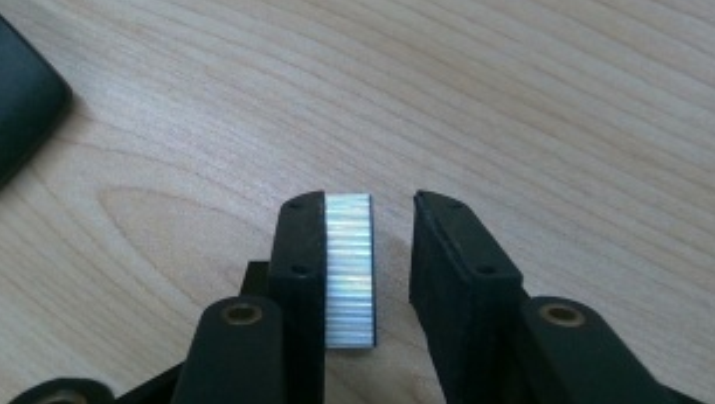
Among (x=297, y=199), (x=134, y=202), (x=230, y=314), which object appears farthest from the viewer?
(x=134, y=202)

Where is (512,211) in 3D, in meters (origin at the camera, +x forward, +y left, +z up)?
(0.130, -0.039, -0.002)

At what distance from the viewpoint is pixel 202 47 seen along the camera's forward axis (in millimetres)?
140

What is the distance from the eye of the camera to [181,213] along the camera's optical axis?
4.98 inches

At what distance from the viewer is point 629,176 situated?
13.4cm

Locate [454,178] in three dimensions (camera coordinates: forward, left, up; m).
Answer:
(0.132, -0.025, 0.006)

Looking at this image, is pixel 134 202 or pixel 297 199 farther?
pixel 134 202

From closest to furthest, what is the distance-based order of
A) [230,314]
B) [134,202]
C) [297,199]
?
[230,314], [297,199], [134,202]

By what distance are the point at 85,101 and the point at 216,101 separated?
36 millimetres

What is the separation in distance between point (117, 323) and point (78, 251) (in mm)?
21

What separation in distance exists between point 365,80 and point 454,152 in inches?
1.23

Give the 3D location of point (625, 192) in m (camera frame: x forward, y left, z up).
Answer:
(0.133, -0.068, 0.002)

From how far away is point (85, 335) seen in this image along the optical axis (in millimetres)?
117

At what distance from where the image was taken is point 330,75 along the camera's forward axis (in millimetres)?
139

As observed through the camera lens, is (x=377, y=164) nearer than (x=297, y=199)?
No

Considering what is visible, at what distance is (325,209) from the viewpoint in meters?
0.097

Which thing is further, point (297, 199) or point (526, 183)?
point (526, 183)

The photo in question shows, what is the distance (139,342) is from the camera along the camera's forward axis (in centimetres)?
11.7

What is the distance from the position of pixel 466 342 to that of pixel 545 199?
6.9 centimetres

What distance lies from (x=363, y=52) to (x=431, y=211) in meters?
0.066

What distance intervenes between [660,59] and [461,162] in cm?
6.4

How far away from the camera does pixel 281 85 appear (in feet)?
0.452

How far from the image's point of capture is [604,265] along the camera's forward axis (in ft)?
0.418
